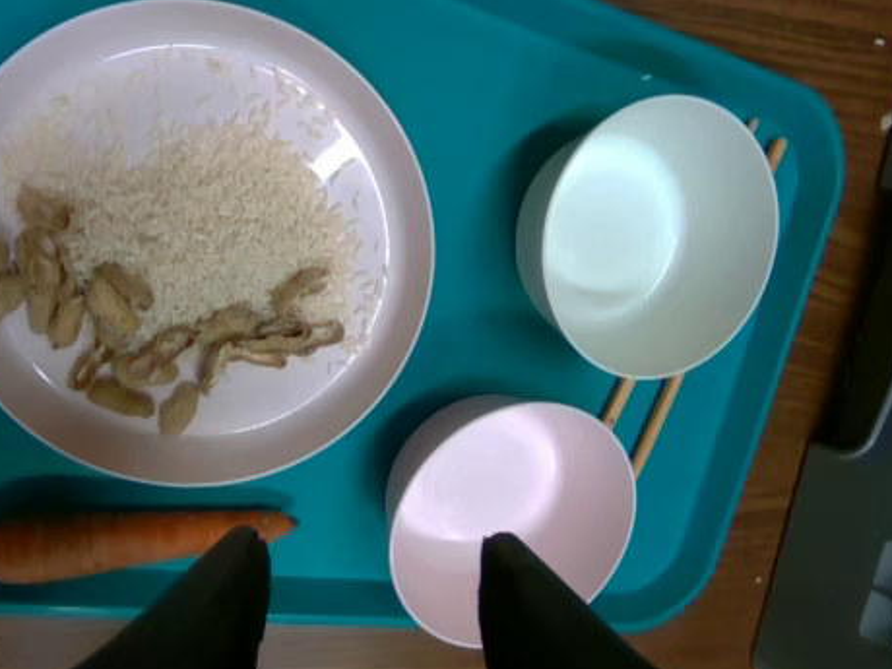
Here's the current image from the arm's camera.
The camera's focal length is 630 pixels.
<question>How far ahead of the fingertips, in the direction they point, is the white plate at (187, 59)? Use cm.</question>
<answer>18.6 centimeters.</answer>
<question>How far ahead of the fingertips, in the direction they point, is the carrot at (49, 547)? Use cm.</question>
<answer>11.4 centimeters.</answer>
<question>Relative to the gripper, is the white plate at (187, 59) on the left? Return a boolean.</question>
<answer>True</answer>
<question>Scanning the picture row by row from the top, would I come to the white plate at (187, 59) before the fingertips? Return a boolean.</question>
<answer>True.</answer>
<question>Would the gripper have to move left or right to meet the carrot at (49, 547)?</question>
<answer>Left.</answer>
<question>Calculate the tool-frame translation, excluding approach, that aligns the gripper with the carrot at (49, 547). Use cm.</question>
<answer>12.9 centimeters left, 11.2 centimeters down.</answer>
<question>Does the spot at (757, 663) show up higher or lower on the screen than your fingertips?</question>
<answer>Lower.</answer>
